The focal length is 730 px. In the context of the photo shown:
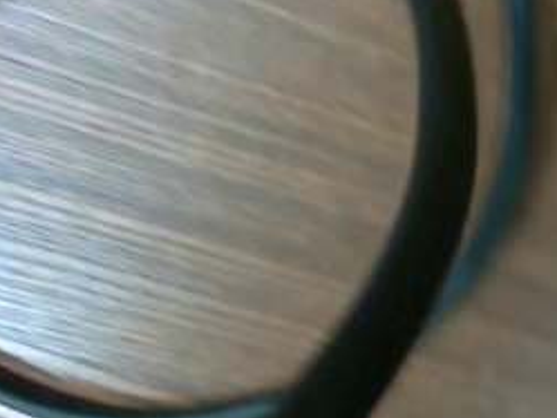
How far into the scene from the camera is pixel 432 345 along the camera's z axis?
0.16 m

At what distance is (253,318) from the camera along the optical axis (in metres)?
0.16

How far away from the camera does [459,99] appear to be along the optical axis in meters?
0.14

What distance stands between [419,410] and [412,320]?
23 millimetres

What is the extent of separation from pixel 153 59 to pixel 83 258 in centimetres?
4.5

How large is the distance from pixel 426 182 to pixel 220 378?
0.07 metres

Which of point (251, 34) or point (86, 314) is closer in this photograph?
point (251, 34)

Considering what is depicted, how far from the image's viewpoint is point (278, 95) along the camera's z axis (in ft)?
0.49

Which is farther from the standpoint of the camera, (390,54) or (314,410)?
(314,410)

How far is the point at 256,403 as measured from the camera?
0.17 meters

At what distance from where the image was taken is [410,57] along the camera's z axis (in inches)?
5.63

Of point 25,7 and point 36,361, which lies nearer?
point 25,7

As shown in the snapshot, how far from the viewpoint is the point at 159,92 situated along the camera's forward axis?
0.15 m

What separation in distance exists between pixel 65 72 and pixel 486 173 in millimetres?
84

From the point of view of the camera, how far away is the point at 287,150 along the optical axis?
0.15m

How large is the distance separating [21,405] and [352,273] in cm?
8.3

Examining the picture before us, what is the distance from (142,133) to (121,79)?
11mm

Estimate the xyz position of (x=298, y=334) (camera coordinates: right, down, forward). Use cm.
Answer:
(0.5, 2.8, 16.3)

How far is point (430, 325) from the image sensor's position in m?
0.16

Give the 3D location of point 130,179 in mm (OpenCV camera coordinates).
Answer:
(-29, -5, 159)

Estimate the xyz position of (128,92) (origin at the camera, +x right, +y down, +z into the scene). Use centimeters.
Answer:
(-2.8, -2.2, 15.4)
